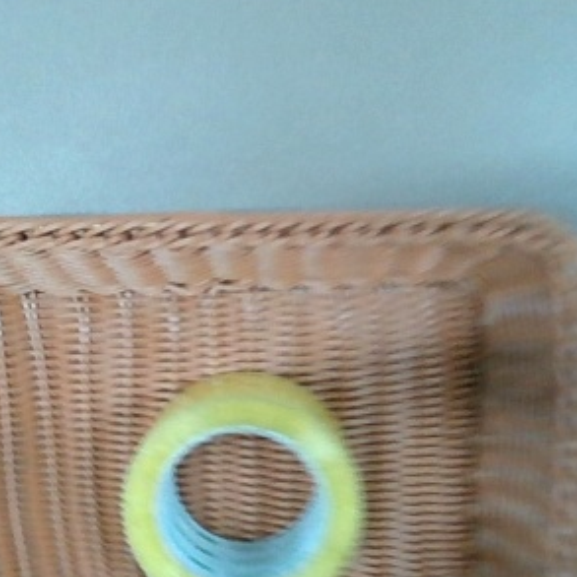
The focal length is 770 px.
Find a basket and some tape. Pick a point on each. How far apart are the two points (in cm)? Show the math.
Basket: pixel (8, 355), depth ≈ 39.9 cm
Tape: pixel (217, 576), depth ≈ 37.2 cm
Offset in the image plane ≈ 15.4 cm
Depth offset = 39.9 - 37.2 = 2.7 cm
Distance = √(offset in the image plane² + depth offset²) = √(15.4² + 2.7²) = 15.6 cm
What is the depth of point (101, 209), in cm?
38.9
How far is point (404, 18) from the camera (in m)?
0.37
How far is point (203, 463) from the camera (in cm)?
40.8
